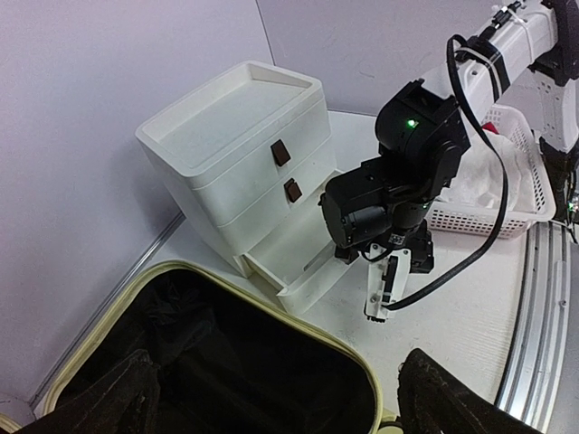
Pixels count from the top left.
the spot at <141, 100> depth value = 583 millimeters.
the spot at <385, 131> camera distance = 276 millimeters.
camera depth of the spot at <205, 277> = 434 millimeters.
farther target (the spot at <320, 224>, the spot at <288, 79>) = The spot at <320, 224>.
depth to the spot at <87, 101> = 483 millimeters.
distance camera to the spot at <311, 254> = 552 millimeters.
